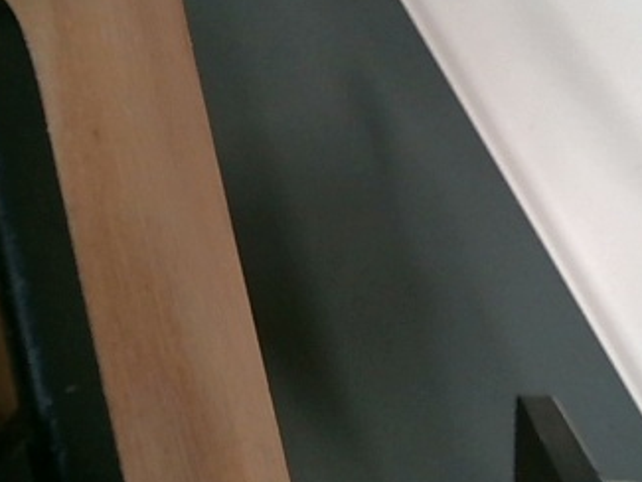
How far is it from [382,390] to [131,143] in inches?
9.09

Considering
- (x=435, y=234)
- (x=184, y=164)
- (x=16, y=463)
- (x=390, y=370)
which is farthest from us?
(x=390, y=370)

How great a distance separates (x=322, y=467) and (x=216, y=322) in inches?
8.86

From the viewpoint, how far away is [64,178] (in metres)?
0.184

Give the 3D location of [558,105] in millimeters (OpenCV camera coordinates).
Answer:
(104, -59, 328)

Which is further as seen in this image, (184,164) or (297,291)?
(297,291)

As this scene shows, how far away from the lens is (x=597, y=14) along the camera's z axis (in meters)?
0.313

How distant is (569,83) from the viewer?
0.324m

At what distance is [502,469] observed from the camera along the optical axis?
0.374 meters

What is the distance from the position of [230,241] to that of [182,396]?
5.1 cm

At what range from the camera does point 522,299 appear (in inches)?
13.93

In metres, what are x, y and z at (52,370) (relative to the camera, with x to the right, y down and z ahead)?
(-0.043, 0.020, 0.124)

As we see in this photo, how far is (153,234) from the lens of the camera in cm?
20.5

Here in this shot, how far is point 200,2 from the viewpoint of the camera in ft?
1.321

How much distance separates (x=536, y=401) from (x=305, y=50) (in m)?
0.278

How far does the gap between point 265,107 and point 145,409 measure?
234mm

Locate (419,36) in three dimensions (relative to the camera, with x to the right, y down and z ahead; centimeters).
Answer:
(4.7, -9.7, 35.1)

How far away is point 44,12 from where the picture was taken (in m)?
0.188

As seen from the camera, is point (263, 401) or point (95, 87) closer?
point (95, 87)

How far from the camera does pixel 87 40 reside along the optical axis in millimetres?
199

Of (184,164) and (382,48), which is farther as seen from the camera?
(382,48)

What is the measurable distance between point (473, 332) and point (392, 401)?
0.192 ft

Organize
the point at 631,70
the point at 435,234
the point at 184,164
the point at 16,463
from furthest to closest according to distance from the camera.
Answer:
the point at 435,234
the point at 631,70
the point at 184,164
the point at 16,463
